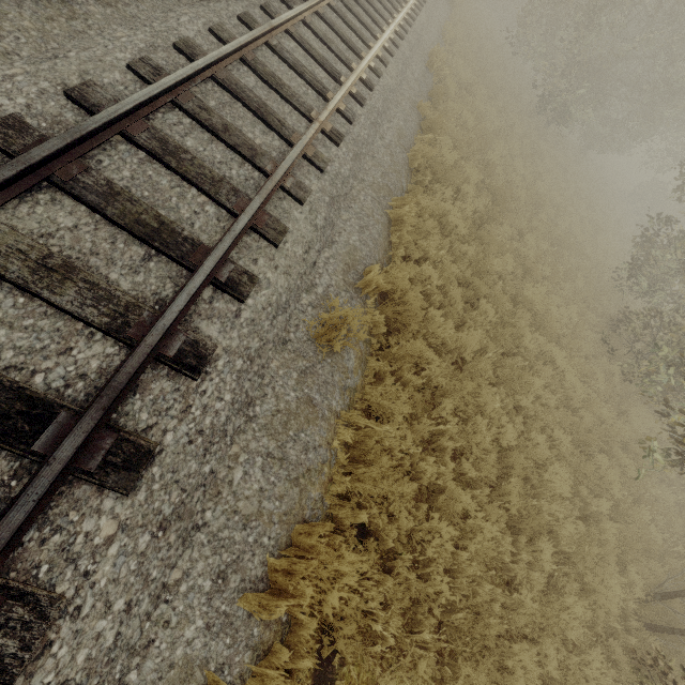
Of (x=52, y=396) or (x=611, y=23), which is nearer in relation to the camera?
(x=52, y=396)

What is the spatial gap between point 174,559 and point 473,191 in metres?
10.5

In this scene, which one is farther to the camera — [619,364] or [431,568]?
[619,364]

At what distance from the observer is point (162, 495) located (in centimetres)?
260

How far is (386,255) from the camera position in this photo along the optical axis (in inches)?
246

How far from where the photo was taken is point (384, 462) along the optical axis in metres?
4.07

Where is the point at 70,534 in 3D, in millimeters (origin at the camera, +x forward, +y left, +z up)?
(2219, 1765, -1245)

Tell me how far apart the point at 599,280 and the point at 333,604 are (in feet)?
55.2

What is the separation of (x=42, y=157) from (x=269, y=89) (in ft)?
12.9

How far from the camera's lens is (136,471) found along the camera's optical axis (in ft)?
8.22

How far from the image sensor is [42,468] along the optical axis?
2.10 meters

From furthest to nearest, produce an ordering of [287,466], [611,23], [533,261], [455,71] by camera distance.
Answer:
1. [611,23]
2. [455,71]
3. [533,261]
4. [287,466]

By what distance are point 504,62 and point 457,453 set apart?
1068 inches

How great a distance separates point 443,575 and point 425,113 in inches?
431

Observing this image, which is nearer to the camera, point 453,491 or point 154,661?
point 154,661

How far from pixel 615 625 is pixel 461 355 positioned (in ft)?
17.3

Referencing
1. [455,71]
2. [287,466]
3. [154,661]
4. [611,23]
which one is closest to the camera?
[154,661]

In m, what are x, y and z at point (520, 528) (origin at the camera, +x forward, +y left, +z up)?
(5.67, -2.95, -3.07)

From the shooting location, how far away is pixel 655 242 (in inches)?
528

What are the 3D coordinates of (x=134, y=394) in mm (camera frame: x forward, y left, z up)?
(2740, 1666, -415)

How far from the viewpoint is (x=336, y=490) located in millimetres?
3994

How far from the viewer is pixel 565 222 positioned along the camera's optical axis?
15.1 metres

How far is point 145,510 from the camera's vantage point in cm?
250
